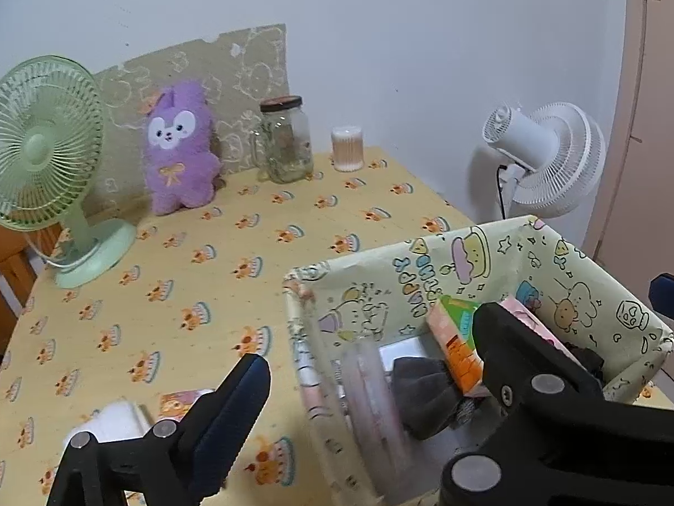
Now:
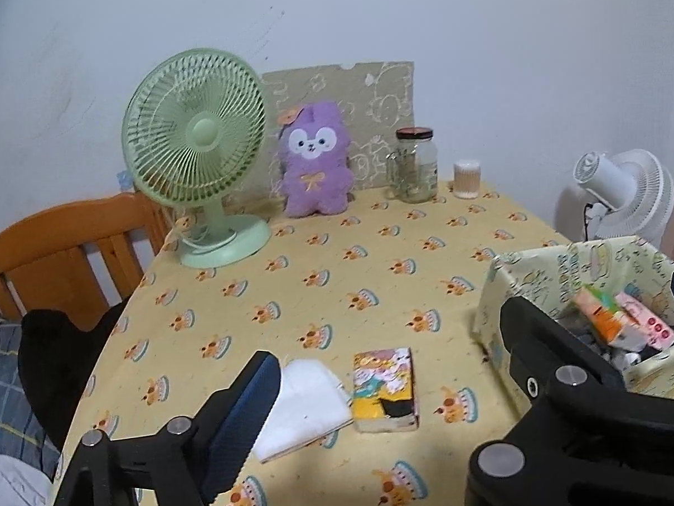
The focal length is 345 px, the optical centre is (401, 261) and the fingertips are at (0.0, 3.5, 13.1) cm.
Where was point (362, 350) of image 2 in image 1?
[170, 389]
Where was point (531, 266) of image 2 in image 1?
[348, 279]
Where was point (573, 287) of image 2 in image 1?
[429, 297]
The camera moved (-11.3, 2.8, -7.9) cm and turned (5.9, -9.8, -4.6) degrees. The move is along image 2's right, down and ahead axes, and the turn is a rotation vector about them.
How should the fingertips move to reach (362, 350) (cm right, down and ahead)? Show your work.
Same point in image 1: (170, 389)
Lens distortion: too large to triangulate
Depth by eye ≈ 33.2 cm
Right of the camera ≈ -3.9 cm
Down from the camera ≈ 8.8 cm
From the fingertips = (right, down, depth) - fingertips = (-3.9, 8.8, 33.2) - (0.0, 3.5, 13.1) = (-3.9, 5.3, 20.1) cm
Between the fingers? no
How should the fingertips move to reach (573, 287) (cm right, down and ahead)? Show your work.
Same point in image 1: (429, 297)
Lens distortion: too large to triangulate
Depth by eye ≈ 31.5 cm
Right of the camera ≈ 17.2 cm
Down from the camera ≈ 2.6 cm
From the fingertips = (right, down, depth) - fingertips = (17.2, 2.6, 31.5) - (0.0, 3.5, 13.1) = (17.2, -0.9, 18.4) cm
Between the fingers? no
